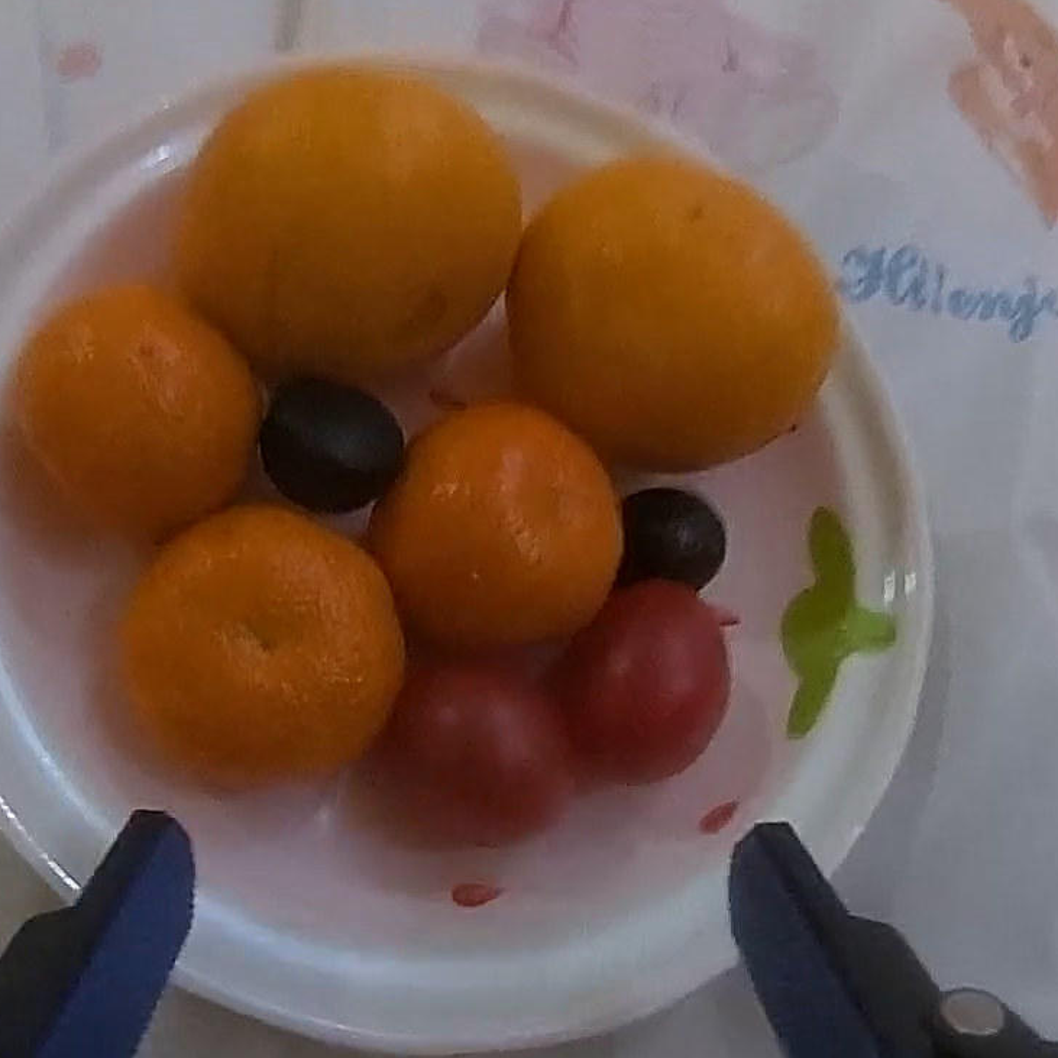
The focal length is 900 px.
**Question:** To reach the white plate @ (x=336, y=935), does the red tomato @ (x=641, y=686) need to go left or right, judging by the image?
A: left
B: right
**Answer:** A

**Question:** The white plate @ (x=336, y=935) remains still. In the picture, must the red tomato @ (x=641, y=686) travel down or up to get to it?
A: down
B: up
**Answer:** A

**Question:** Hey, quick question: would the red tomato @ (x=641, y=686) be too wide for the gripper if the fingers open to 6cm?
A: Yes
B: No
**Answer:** B

